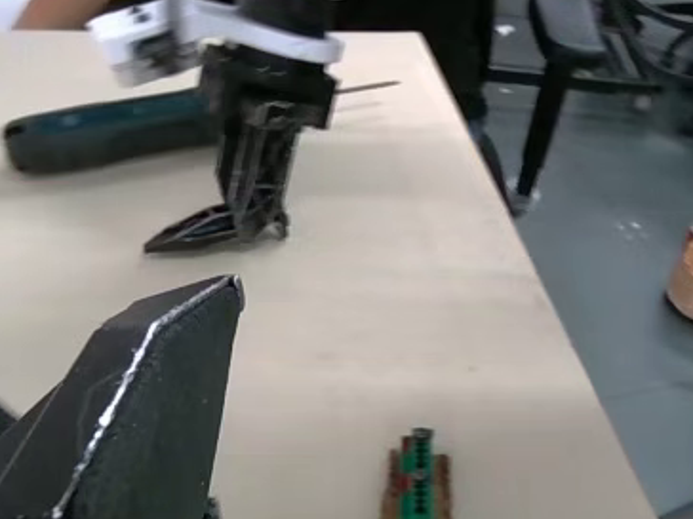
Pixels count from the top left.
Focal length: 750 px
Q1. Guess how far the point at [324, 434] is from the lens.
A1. 0.323 m

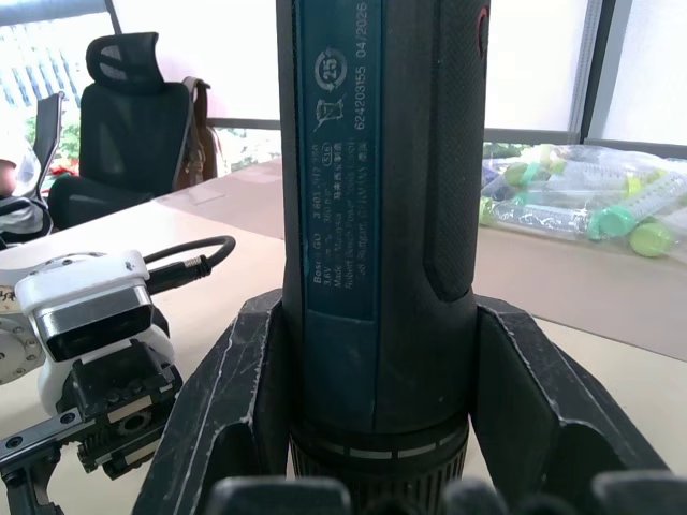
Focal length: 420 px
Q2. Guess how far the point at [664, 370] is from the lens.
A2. 0.282 m

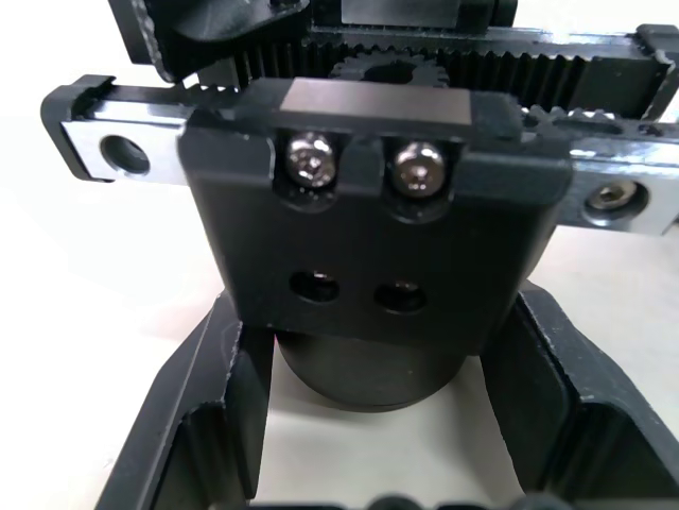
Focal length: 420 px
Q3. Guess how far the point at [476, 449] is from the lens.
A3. 0.085 m

